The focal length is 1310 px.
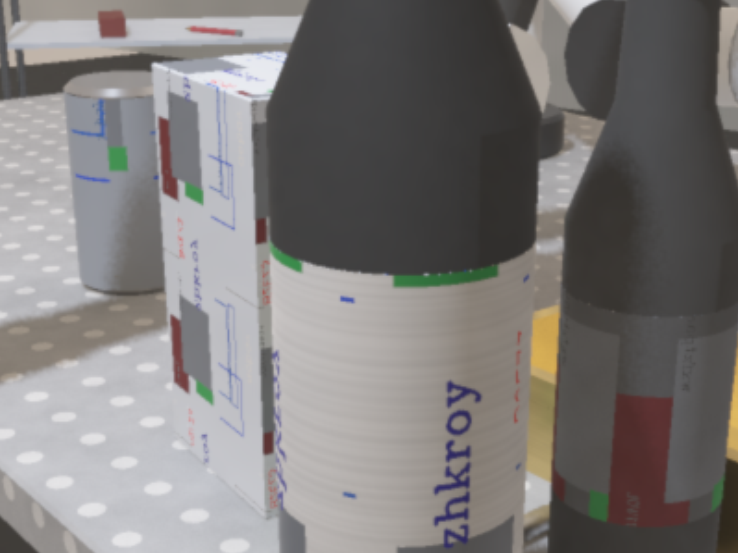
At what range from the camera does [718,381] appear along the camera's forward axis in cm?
42.5

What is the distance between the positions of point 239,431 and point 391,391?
190 mm

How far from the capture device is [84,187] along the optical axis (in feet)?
2.49

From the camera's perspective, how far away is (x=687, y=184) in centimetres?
40.4

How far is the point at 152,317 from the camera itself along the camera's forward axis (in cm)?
74.3

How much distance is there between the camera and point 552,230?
905 millimetres

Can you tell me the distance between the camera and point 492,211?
34.2 centimetres

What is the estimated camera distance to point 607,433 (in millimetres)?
429

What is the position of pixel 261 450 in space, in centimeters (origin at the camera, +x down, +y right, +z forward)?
(6.8, -4.2, 51.2)

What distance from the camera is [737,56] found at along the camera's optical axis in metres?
0.84

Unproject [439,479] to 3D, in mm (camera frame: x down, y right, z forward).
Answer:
(56, 19, 360)
